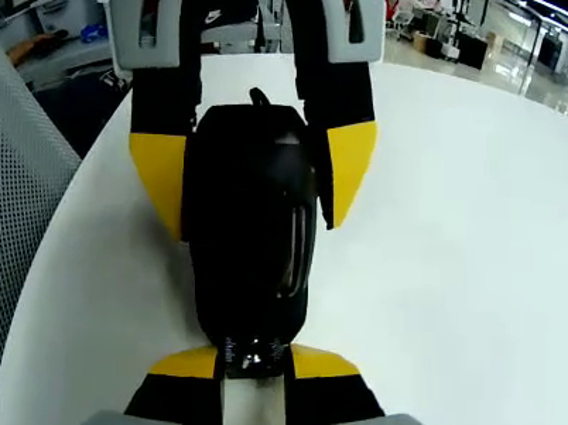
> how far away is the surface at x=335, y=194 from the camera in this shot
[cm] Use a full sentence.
From where the picture was taken, the surface at x=335, y=194 is about 12.1 cm away.
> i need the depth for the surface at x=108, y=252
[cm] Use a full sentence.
Seen from the camera, the surface at x=108, y=252 lies at a depth of 15.5 cm.
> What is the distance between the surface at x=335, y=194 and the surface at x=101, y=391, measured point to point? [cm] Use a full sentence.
Measured point to point, the surface at x=335, y=194 and the surface at x=101, y=391 are 13.9 cm apart.
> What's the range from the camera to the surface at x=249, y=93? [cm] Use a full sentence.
The distance between the lens and the surface at x=249, y=93 is 31.4 cm.
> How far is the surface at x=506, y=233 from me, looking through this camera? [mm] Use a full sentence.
From the lens, the surface at x=506, y=233 is about 193 mm away.
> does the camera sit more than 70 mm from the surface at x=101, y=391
yes
